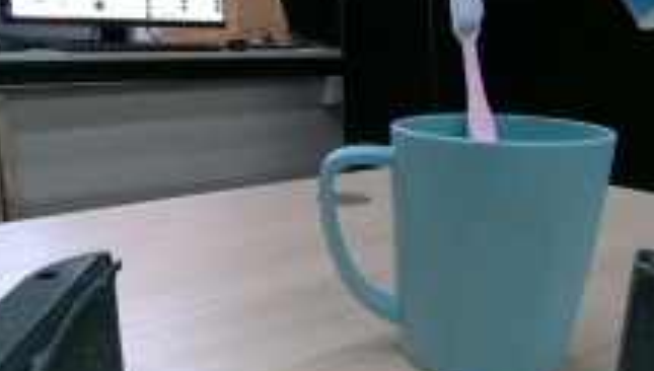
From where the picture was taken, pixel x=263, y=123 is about 1.785 metres away.
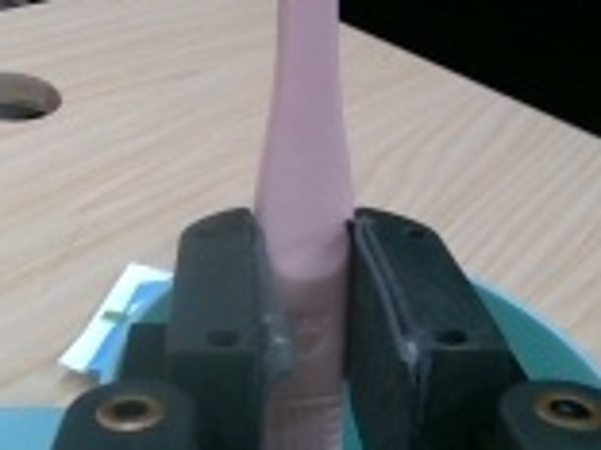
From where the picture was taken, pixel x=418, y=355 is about 0.074 metres away.
